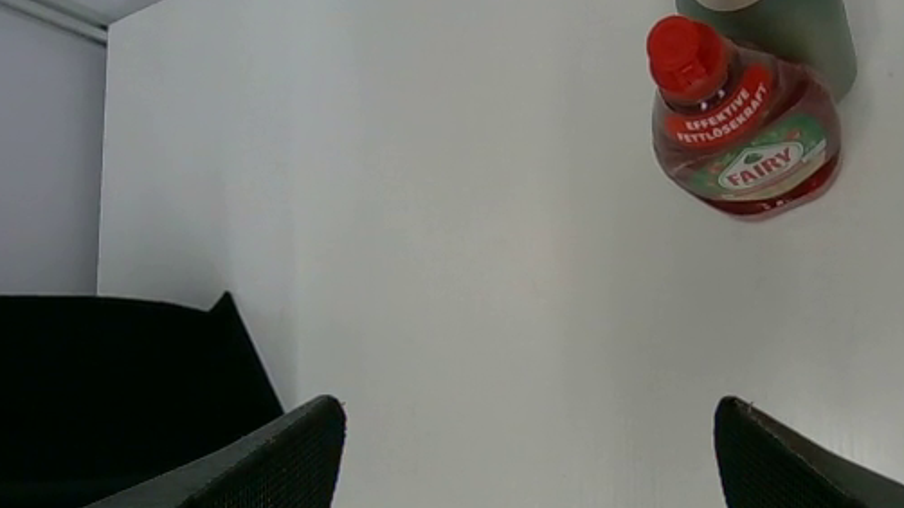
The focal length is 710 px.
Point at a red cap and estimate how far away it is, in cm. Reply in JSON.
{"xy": [685, 49], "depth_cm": 26.9}
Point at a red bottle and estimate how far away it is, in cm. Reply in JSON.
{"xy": [746, 121], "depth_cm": 30.8}
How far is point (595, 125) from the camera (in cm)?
51.8
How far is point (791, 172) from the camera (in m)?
0.387
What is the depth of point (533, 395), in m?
0.527
